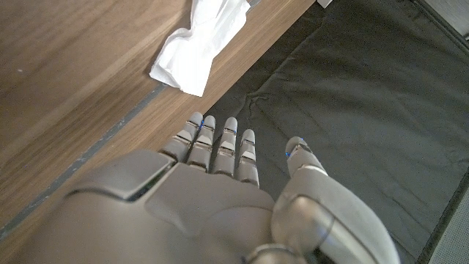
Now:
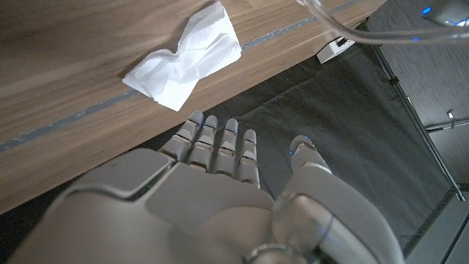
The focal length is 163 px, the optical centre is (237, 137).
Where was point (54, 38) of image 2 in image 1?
[89, 41]
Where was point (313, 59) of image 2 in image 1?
[314, 7]
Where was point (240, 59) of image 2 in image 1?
[246, 25]
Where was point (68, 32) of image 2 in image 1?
[99, 31]
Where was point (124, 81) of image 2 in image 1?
[151, 75]
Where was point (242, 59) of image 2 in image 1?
[247, 24]
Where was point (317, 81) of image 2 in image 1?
[325, 28]
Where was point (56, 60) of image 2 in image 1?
[94, 66]
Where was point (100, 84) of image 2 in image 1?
[132, 85]
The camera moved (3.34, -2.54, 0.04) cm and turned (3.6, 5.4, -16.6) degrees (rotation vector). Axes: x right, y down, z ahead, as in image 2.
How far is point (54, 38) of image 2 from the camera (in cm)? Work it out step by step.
In image 1: (89, 41)
Lens distortion: small, but non-square pixels can throw off triangulation
Estimated depth ≈ 12.3 cm
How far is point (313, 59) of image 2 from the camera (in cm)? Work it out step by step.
In image 1: (314, 7)
Lens distortion: small, but non-square pixels can throw off triangulation
Estimated depth ≈ 67.1 cm
